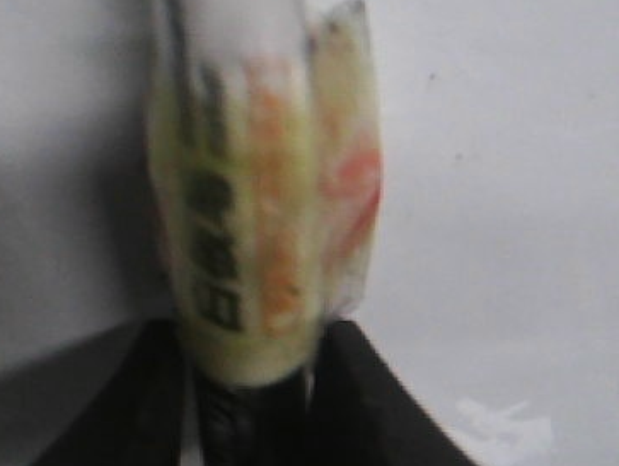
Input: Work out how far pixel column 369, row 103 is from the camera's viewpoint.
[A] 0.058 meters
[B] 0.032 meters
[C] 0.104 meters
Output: [C] 0.104 meters
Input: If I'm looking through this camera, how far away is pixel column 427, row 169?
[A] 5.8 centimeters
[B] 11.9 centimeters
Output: [B] 11.9 centimeters
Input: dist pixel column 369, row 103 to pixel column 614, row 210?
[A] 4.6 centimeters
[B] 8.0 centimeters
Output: [A] 4.6 centimeters
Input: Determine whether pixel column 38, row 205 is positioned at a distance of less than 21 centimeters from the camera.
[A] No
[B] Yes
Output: [B] Yes
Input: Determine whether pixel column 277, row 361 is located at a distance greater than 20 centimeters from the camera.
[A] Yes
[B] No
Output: [B] No
